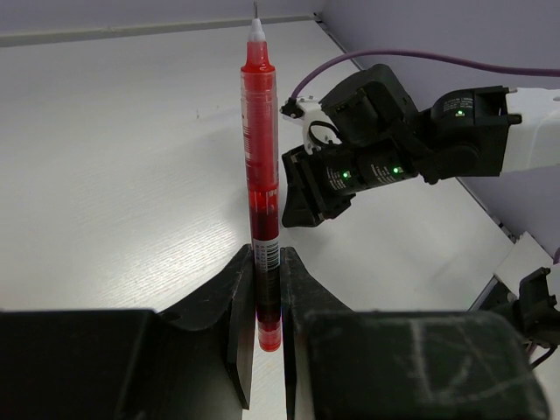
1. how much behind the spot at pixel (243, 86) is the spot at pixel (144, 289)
0.296 m
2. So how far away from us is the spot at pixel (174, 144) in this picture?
0.499 m
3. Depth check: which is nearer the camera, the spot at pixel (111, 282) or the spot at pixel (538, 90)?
the spot at pixel (538, 90)
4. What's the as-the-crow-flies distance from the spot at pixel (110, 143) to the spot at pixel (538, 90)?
0.486 m
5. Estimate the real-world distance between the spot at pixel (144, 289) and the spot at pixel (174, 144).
0.218 m
